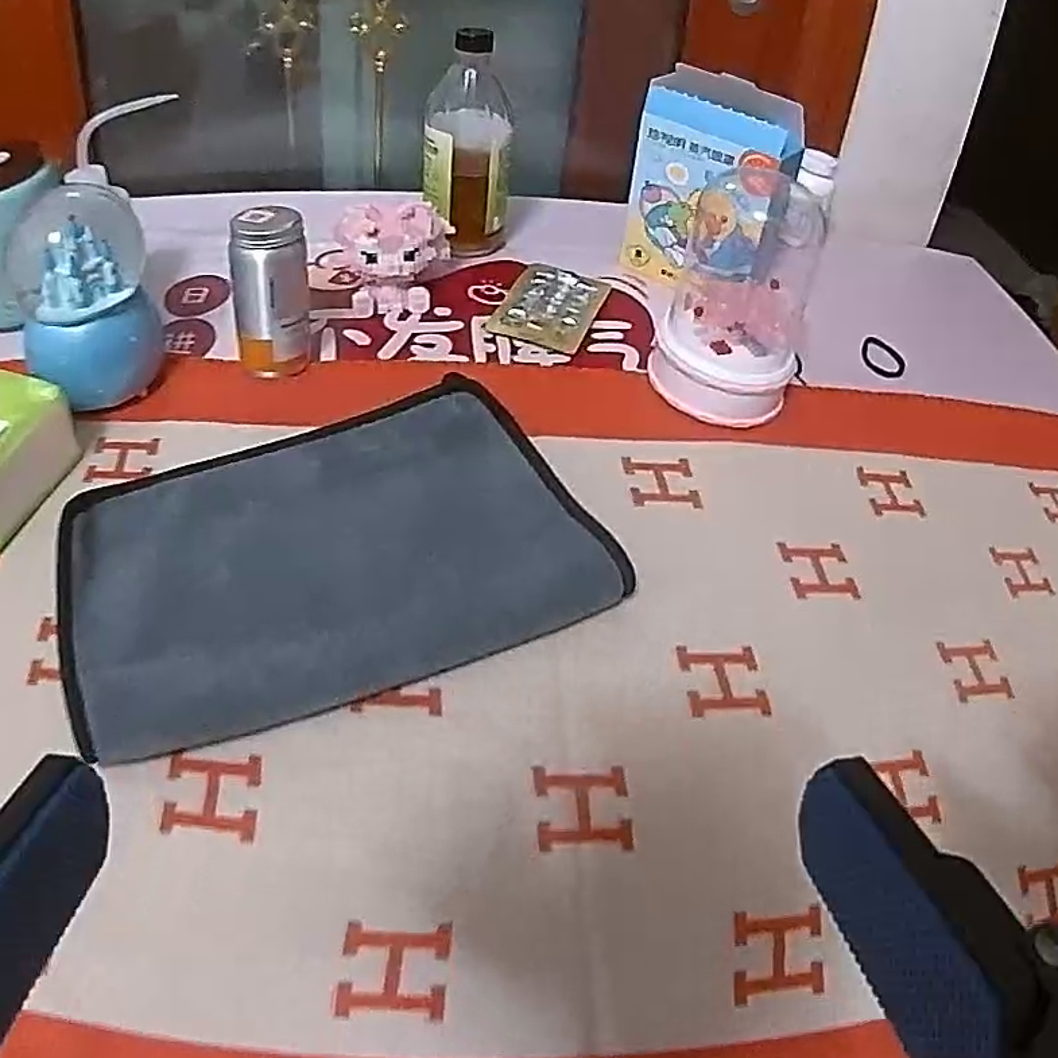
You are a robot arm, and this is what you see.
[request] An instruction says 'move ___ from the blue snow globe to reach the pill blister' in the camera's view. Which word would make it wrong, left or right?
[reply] Left
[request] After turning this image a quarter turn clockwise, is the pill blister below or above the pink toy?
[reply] Below
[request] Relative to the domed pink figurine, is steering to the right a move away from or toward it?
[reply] Toward
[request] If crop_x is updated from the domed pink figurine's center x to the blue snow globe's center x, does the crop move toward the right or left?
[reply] Left
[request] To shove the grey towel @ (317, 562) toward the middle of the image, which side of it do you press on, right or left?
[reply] Left
